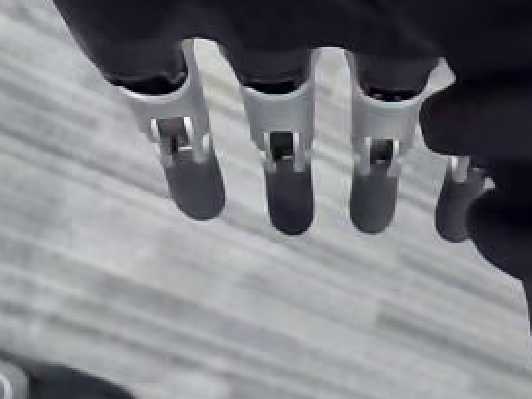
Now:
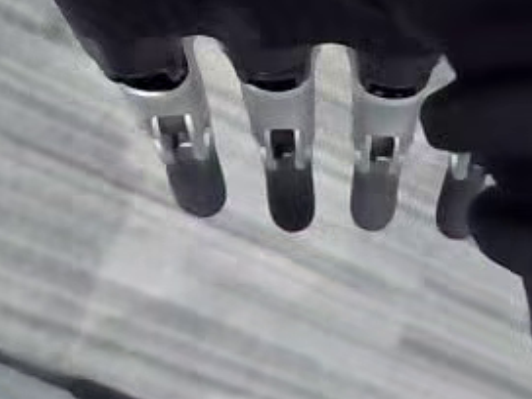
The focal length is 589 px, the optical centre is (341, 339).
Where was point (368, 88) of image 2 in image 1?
on the gripper
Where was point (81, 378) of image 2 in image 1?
[59, 365]
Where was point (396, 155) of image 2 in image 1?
on the gripper
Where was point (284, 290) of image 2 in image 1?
[263, 269]
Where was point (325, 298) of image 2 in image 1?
[304, 276]
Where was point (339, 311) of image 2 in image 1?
[318, 290]
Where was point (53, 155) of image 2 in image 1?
[23, 138]
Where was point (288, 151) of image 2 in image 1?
on the gripper
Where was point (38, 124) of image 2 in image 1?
[6, 106]
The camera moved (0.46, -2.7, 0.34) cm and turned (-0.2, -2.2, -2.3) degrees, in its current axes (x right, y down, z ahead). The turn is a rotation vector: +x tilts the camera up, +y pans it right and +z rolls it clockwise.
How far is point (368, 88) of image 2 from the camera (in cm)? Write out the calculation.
Same point in image 1: it moves with the camera, so can't triangulate
Depth ≈ 14.6 cm
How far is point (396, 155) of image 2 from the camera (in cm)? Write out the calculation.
Same point in image 1: it moves with the camera, so can't triangulate
Depth ≈ 16.7 cm
